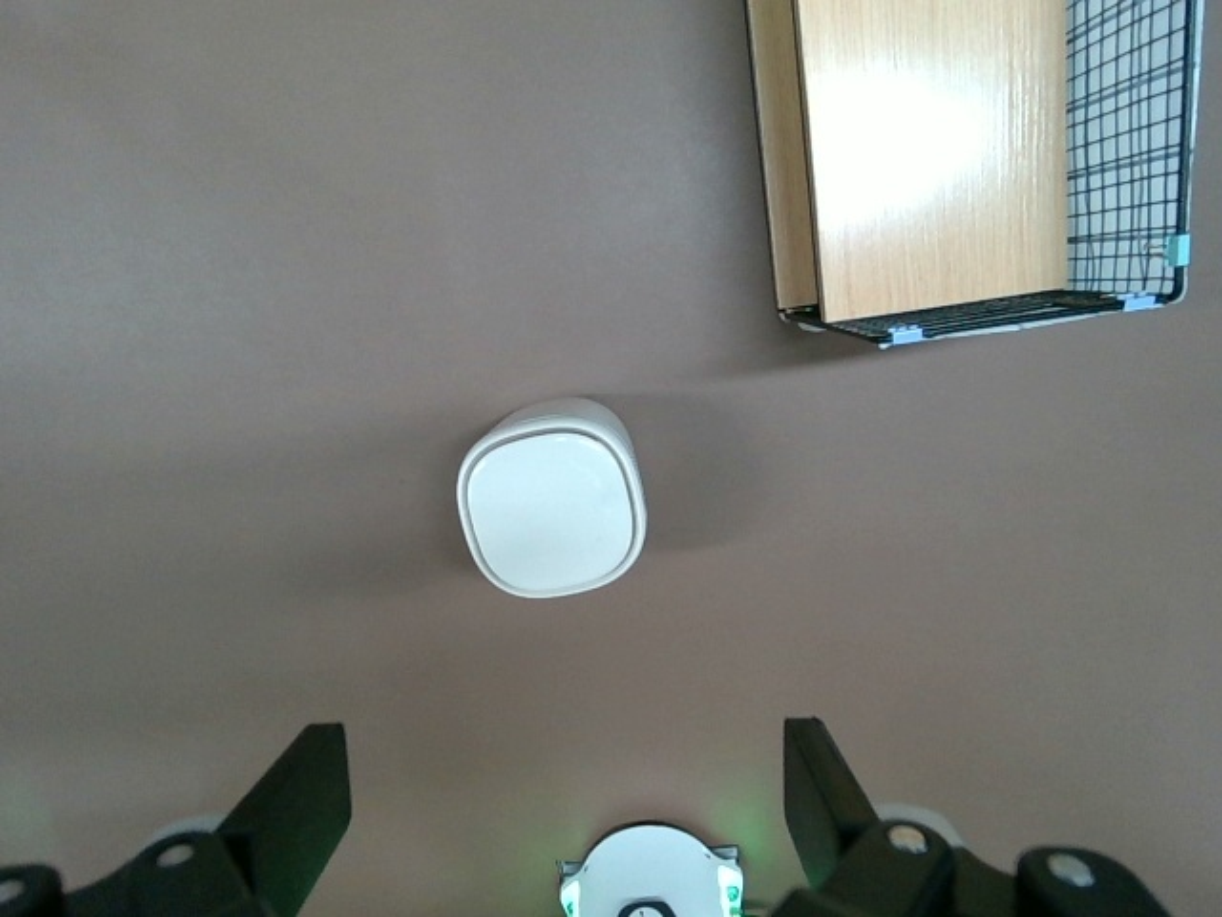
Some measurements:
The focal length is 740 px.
### Does the lid at <548, 501> have a width larger than 270 millimeters? Reply YES or NO.
NO

